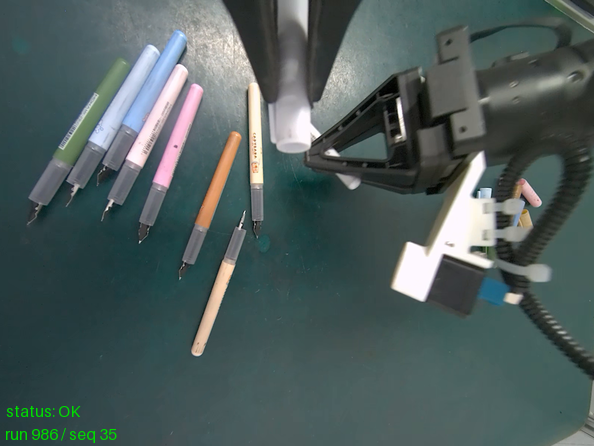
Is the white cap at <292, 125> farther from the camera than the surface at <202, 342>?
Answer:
no
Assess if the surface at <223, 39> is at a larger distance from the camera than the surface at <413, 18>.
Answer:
no
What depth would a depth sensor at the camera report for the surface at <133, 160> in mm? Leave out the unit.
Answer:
182
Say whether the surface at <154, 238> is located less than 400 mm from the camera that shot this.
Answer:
yes
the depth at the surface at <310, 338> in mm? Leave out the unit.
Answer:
264
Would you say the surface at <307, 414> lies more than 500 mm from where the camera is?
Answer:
no
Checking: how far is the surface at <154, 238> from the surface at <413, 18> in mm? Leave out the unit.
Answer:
344
